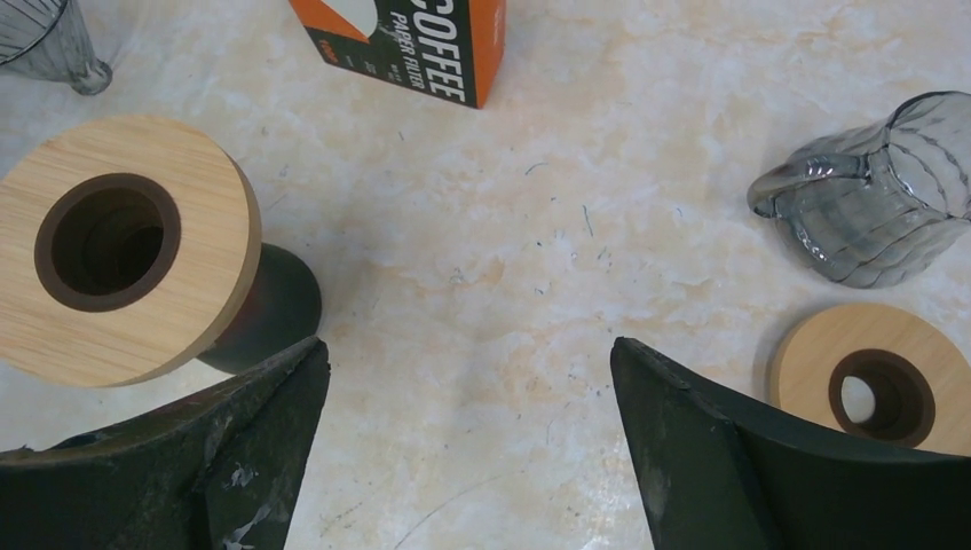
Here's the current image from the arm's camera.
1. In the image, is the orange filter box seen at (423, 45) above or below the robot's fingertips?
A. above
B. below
A.
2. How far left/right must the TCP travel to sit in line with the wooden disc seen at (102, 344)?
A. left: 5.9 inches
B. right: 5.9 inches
A.
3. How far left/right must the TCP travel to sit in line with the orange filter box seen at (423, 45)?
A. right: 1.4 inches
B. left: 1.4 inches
B.
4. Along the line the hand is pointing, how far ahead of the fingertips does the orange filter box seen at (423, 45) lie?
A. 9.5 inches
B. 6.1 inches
A.
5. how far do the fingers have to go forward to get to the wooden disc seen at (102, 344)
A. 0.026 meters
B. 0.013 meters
A.
